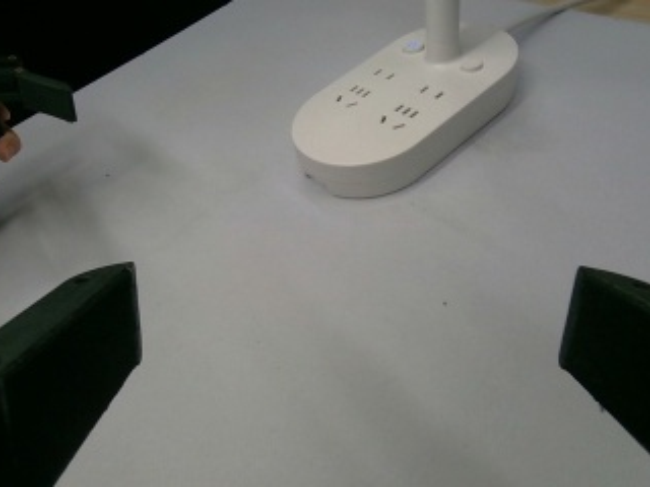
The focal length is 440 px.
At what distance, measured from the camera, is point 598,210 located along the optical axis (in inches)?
9.71

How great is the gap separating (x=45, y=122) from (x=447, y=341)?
1.563 ft

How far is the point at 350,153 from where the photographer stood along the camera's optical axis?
274 millimetres

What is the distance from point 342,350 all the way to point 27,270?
25.2 centimetres

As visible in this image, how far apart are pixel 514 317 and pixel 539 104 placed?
0.170m

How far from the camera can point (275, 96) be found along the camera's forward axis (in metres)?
0.391

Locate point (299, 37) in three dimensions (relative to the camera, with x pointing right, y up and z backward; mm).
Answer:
(-26, 211, -449)

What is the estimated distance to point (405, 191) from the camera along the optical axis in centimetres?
28.6

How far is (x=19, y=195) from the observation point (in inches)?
15.18

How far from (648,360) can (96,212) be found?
0.362 m

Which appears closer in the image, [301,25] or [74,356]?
[74,356]

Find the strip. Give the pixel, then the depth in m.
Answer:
(407, 108), 0.290 m

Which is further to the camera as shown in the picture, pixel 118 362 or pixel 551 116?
pixel 551 116

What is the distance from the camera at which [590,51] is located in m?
0.335

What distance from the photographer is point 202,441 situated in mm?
213

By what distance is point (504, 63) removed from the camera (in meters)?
0.297

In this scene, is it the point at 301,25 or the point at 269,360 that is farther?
the point at 301,25

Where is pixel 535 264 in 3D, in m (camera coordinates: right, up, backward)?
(0.109, -0.011, -0.234)
